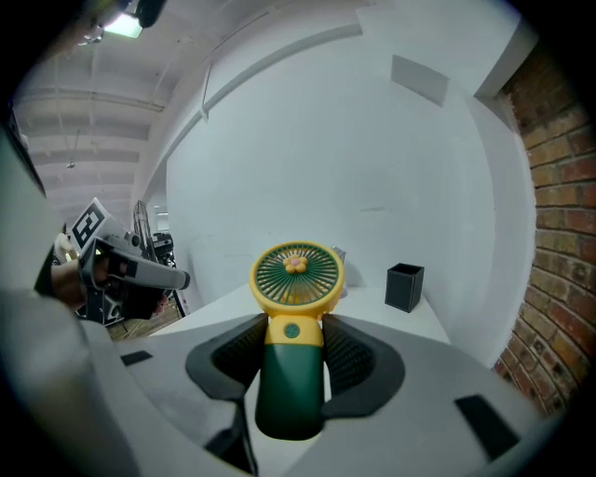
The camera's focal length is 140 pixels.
<question>What distance separates the spot at <278, 298> from the camera? Roughly is fine.</question>
<answer>10 centimeters</answer>
<question>Where along the depth axis is the spot at <228, 265>, counting from the camera? Roughly is fine.</question>
<answer>88 centimeters</answer>
<question>Tell me by how much the spot at <185, 228> is farther from the camera than the spot at <354, 200>. Roughly is fine.</question>
<answer>61 centimeters</answer>
